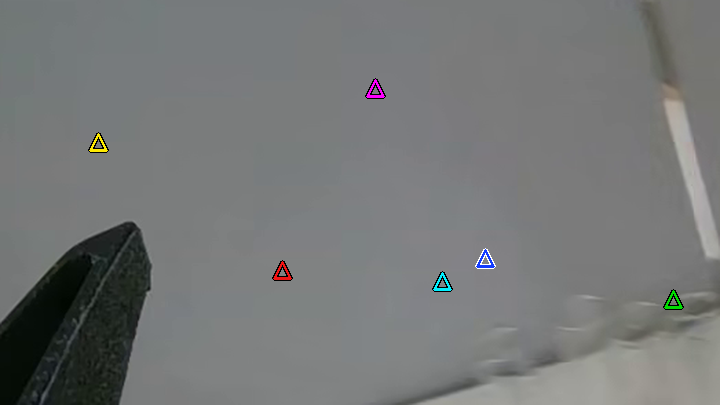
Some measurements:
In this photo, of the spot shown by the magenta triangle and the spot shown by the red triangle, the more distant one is the spot shown by the red triangle.
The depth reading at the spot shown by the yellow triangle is 0.426 m.
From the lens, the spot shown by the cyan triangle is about 0.476 m away.
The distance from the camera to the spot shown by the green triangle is 0.481 m.
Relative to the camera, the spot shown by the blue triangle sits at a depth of 0.466 m.
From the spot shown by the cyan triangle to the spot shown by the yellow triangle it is 0.187 m.
